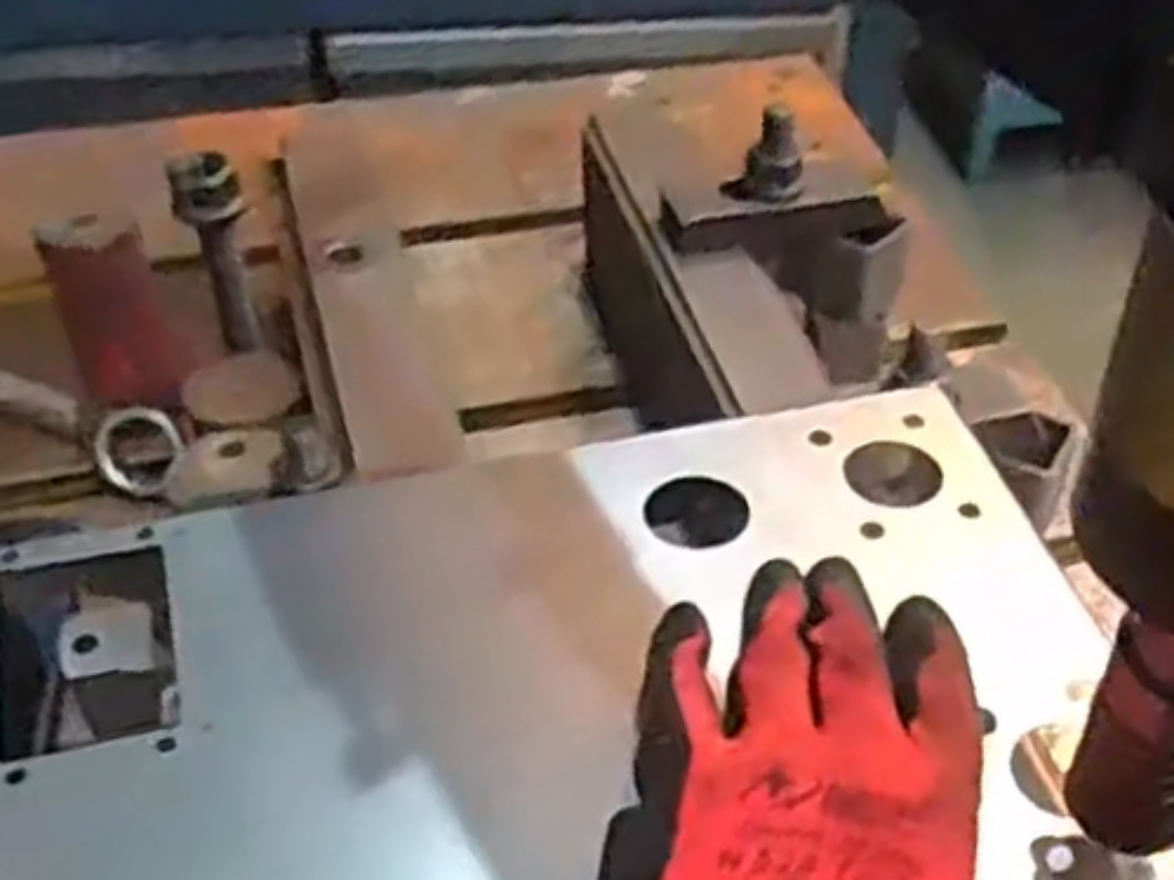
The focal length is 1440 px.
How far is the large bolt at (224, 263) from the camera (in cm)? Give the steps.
Endpoints: (196, 151), (242, 354)
Actual size: about 8.0 cm
Size in pixels = sqrt((242 - 196)^2 + (354 - 151)^2) = 208 px
Depth = focal length * actual size / size in pixels = 1440 * 8.0 / 208 = 55.4 cm
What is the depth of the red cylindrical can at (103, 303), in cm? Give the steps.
Endpoints: (83, 215), (144, 407)
Actual size: about 8.3 cm
Size in pixels = sqrt((144 - 83)^2 + (407 - 215)^2) = 201 px
Depth = focal length * actual size / size in pixels = 1440 * 8.3 / 201 = 59.5 cm
